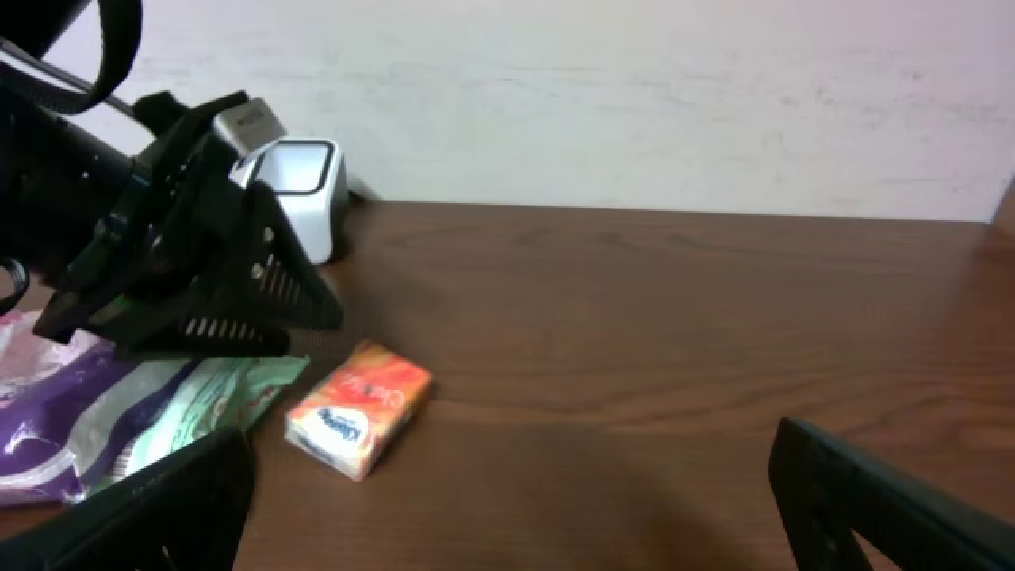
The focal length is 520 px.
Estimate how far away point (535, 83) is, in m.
0.546
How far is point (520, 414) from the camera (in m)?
0.326
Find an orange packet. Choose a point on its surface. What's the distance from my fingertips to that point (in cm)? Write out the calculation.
Where the fingertips would meet: at (501, 472), depth ≈ 9.5 cm
Orange packet: at (357, 406), depth ≈ 29.2 cm
Forward = object depth − fingertip depth = 29.2 − 9.5 = 19.7 cm
Right of the fingertips ≈ -8.2 cm
Down from the fingertips ≈ 3.5 cm
Total distance = √(forward² + right² + down²) = √(19.7² + (-8.2)² + 3.5²) = 21.6 cm
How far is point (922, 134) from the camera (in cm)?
55.6
